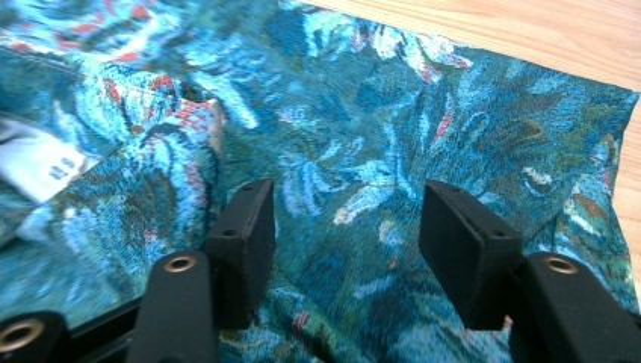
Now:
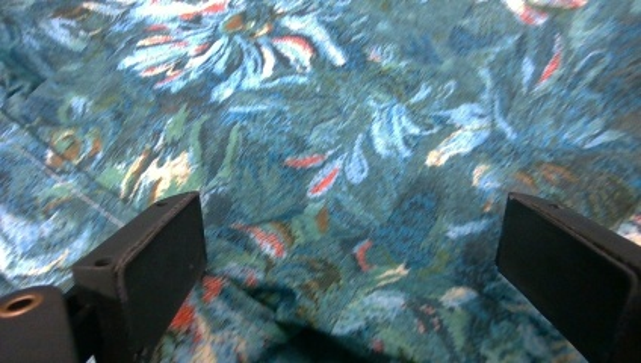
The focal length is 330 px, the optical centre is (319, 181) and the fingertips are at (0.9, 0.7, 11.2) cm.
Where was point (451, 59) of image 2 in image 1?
[359, 116]
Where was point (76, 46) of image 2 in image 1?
out of view
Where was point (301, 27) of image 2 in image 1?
[214, 88]
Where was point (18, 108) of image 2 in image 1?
out of view
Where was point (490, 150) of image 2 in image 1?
[394, 207]
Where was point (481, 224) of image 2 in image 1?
[386, 281]
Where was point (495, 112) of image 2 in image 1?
[397, 171]
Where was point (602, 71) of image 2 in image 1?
[483, 132]
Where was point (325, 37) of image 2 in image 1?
[238, 99]
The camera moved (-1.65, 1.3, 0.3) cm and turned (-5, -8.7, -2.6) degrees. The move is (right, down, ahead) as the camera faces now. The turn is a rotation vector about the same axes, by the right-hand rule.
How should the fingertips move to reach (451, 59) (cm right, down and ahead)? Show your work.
In image 1: (359, 116)
Lens distortion: small
Without the rotation = (359, 116) rotated by (5, 8.7, 2.6) degrees = (416, 86)
Shift in x = 416 - 451 = -35 px
Pixels from centre = 416 - 319 = 97 px
Depth = (focal length × move right - pixels from centre × move ahead) / shift = (330 × (-1.65) - 97 × 0.3) / (-35) = (-544.5 - 29.1) / (-35) = -573.6 / (-35) = 16.4 cm
Right of the camera = (x - centre x) × depth / focal length = (451 - 319) × 16.4 / 330 = 6.6 cm
Down from the camera = (y - centre y) × depth / focal length = (59 - 181) × 16.4 / 330 = -6.1 cm
Offset = (right, down, depth) - fingertips = (6.6, -6.1, 16.4) - (0.9, 0.7, 11.2) = (5.7, -6.8, 5.2) cm
Between the fingers? no
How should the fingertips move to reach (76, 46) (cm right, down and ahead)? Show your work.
In image 1: out of view, so can't triangulate
Depth ≈ 18.1 cm
Right of the camera ≈ -13.5 cm
Down from the camera ≈ -7.5 cm
Offset = (right, down, depth) - fingertips = (-13.5, -7.5, 18.1) - (0.9, 0.7, 11.2) = (-14.4, -8.2, 6.9) cm
Between the fingers? no
